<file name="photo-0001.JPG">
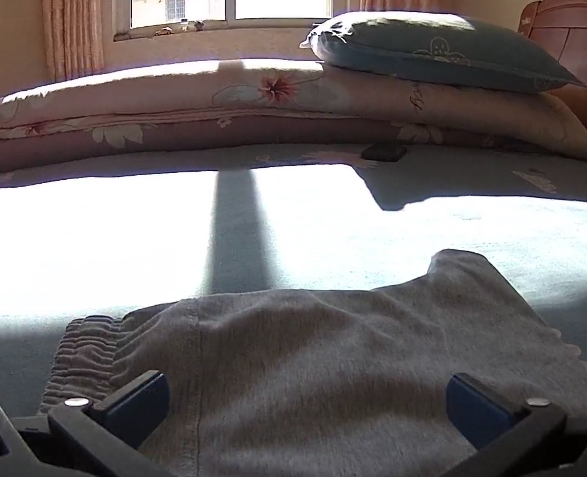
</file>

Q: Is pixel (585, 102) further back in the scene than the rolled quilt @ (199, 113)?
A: yes
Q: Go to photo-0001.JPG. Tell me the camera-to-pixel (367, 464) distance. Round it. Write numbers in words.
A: seven inches
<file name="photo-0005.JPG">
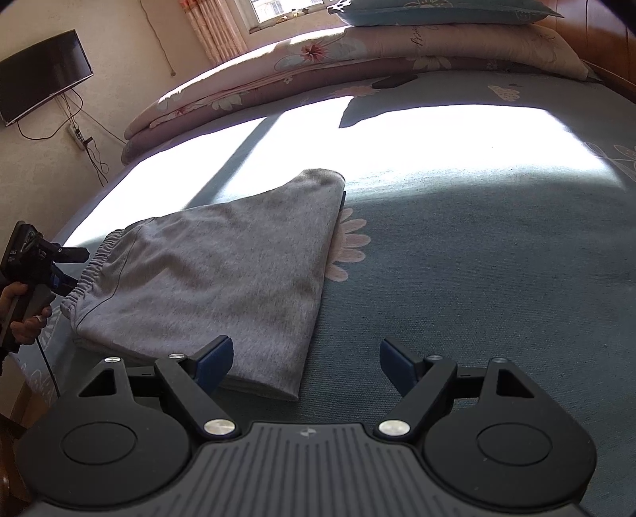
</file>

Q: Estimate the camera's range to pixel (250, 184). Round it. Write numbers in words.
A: seventeen inches
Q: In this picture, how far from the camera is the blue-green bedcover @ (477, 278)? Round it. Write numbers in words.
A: eight inches
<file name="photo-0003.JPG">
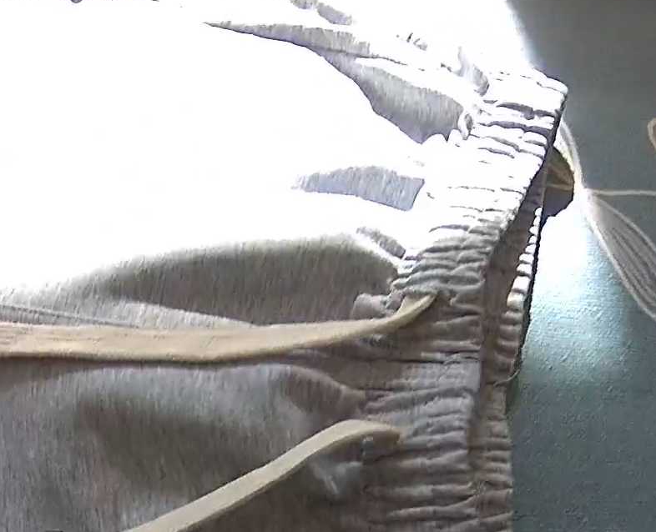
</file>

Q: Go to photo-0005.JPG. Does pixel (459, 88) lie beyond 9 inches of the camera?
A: yes
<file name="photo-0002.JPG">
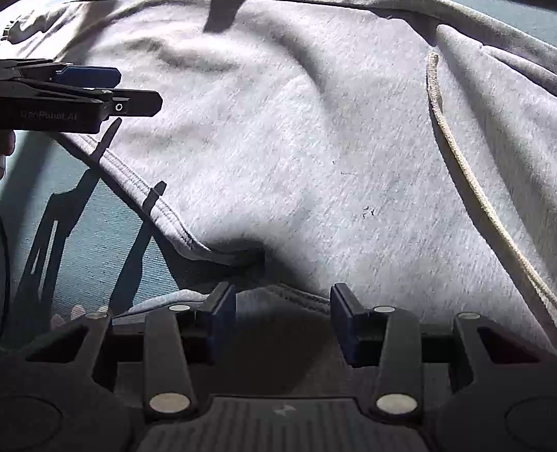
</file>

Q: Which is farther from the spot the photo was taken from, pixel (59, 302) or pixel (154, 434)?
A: pixel (59, 302)
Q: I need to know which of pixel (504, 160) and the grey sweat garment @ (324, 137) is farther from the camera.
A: the grey sweat garment @ (324, 137)
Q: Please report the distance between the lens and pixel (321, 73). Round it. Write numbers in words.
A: eleven inches
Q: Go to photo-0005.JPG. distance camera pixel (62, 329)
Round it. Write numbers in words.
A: fourteen inches
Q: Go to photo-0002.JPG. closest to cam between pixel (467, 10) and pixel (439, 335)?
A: pixel (439, 335)
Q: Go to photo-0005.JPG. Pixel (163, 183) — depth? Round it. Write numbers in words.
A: twenty-four inches
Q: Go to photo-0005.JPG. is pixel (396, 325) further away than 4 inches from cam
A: yes
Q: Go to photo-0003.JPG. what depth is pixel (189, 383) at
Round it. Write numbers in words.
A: eight inches
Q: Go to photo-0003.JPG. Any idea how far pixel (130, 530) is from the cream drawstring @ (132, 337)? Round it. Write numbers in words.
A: three inches
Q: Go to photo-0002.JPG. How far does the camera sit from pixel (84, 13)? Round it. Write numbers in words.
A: seventeen inches
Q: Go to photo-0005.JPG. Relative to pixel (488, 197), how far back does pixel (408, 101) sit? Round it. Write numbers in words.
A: eleven inches
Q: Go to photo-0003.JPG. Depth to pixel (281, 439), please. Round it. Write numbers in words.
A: eight inches
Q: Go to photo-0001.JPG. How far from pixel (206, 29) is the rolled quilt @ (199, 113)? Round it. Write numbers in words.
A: sixty-seven inches
